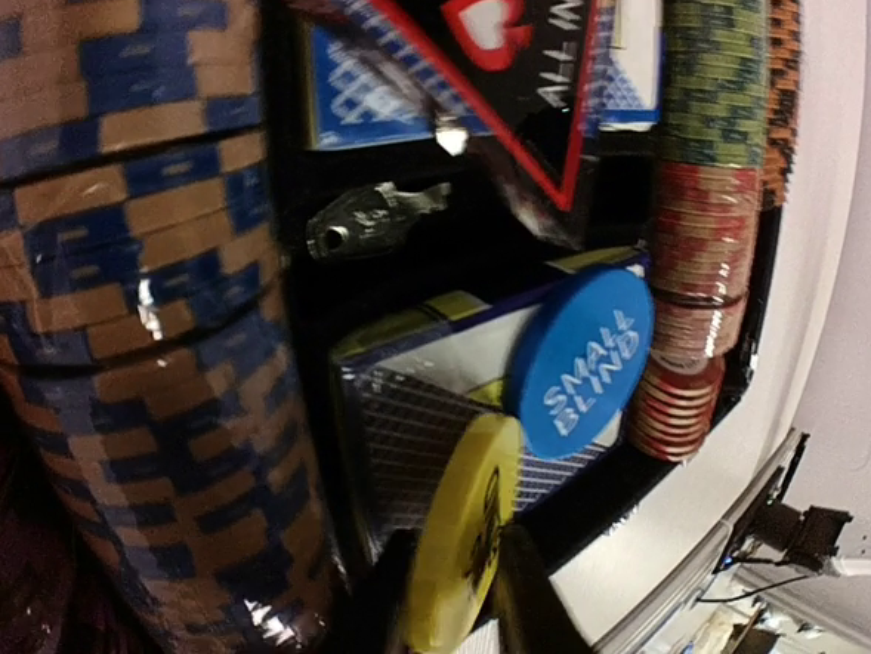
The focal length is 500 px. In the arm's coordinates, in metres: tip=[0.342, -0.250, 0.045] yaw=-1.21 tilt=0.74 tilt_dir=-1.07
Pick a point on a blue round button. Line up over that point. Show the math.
Blue round button: at (580, 357)
Going straight down, the gripper lands at: (457, 550)
Offset right in the picture ~ 0.040 m
Offset up in the picture ~ 0.029 m
Picture right, in the arm's axes = (cos(yaw), sin(yaw)) = (cos(-1.21), sin(-1.21)) = (0.353, -0.936)
Picture up, in the arm's axes = (-sin(yaw), cos(yaw)) = (0.936, 0.353)
Move = offset right * picture right + offset up * picture up = 0.040 * (0.353, -0.936) + 0.029 * (0.936, 0.353) = (0.041, -0.027) m
Target = tip + move = (0.342, -0.250) + (0.041, -0.027) = (0.383, -0.277) m
Length of the move = sqrt(0.041**2 + (-0.027)**2) = 0.049 m
Lined up before the move (within 0.02 m)? 0.049 >= 0.02, so no
